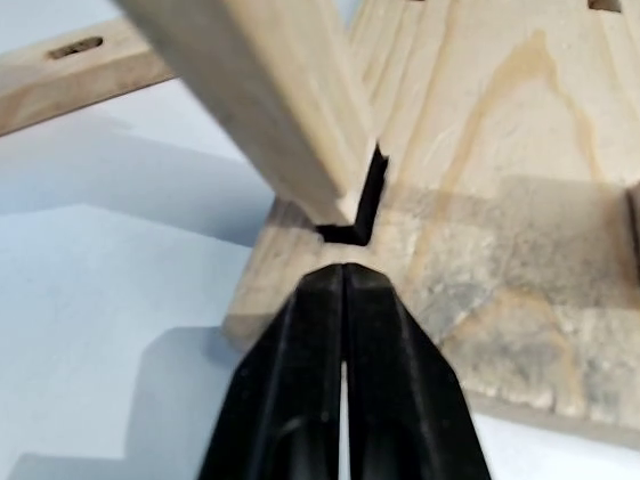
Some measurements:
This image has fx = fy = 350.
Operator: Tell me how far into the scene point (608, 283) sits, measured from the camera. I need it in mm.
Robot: 90 mm
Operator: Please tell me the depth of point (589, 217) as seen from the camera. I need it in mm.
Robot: 101 mm
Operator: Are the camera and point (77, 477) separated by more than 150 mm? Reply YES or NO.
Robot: NO
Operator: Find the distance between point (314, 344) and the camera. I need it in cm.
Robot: 6.4 cm
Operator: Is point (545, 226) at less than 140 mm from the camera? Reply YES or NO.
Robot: YES
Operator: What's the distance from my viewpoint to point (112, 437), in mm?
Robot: 108 mm
